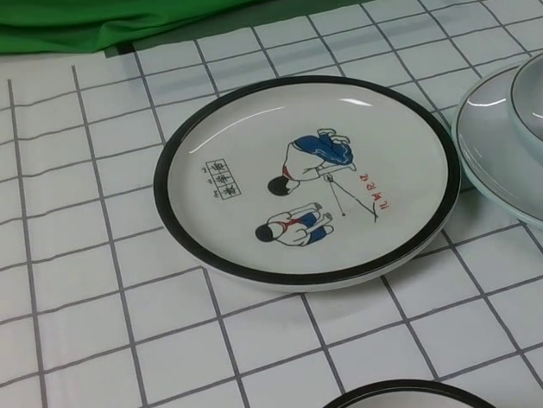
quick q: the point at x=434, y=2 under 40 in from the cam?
yes
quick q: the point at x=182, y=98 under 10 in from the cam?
no
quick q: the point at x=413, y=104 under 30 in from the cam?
yes
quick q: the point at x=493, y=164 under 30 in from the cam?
yes
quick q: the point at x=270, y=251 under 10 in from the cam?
no
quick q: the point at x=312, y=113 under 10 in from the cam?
no
